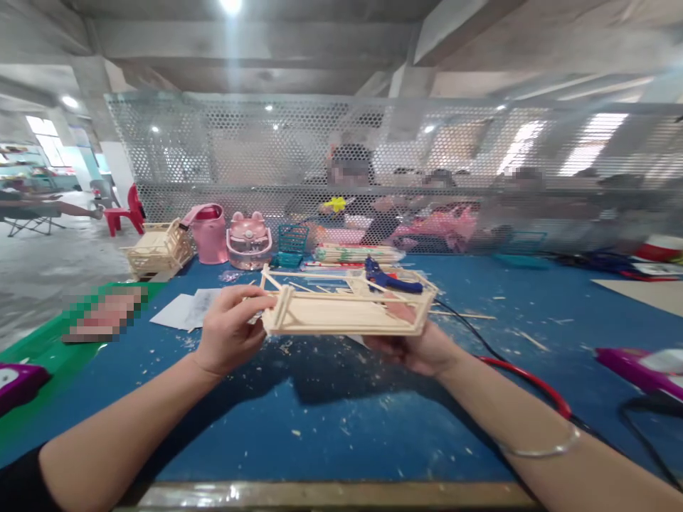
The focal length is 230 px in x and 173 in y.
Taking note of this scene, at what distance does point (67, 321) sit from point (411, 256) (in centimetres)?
82.3

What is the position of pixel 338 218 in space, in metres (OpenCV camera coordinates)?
(-0.024, -0.216, 1.010)

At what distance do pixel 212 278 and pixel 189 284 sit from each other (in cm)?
5.4

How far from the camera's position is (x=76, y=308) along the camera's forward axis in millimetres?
281

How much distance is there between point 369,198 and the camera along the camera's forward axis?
1024mm

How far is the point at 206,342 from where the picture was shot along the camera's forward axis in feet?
0.653

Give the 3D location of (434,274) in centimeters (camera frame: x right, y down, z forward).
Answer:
(22.5, 6.3, 66.5)

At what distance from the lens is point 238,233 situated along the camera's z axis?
50.3 cm

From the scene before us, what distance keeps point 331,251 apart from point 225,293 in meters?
0.435

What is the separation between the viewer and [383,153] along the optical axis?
4117 millimetres

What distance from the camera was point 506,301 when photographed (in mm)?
569

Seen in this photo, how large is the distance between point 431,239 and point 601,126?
6935 millimetres

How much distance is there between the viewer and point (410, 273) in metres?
0.584

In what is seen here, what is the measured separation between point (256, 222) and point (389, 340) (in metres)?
0.428

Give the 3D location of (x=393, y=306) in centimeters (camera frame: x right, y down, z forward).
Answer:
(5.1, 7.2, 26.7)

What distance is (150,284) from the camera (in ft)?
1.414

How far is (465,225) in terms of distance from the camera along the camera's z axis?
83.7 centimetres
